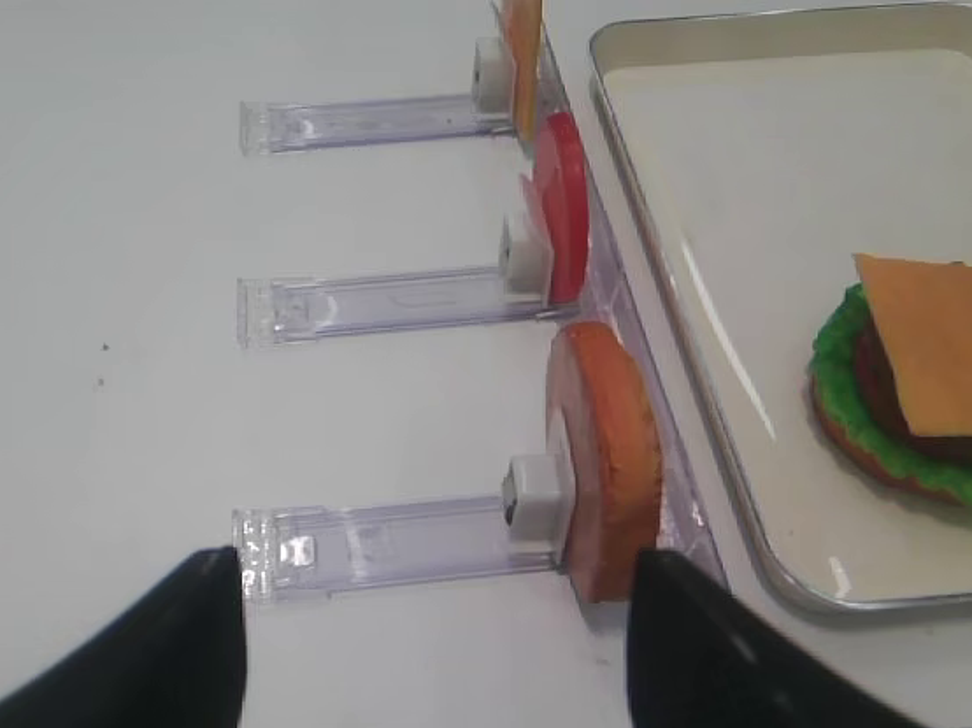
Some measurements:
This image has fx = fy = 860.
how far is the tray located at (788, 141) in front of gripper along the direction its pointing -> Around 15.3 in forward.
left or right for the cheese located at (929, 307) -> Should be right.
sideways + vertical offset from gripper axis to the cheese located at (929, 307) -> To center the cheese located at (929, 307) on the tool axis, the gripper moves 7.7 in to the right and 1.1 in down.
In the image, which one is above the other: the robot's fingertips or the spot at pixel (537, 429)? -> In the image, the spot at pixel (537, 429) is above the robot's fingertips.
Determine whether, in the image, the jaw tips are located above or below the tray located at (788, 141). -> The jaw tips appear below the tray located at (788, 141) in the image.
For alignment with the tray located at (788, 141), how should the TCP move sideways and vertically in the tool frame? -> 7.9 in to the right and 0.8 in up, roughly.
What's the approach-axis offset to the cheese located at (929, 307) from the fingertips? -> The cheese located at (929, 307) is 8.8 in ahead.
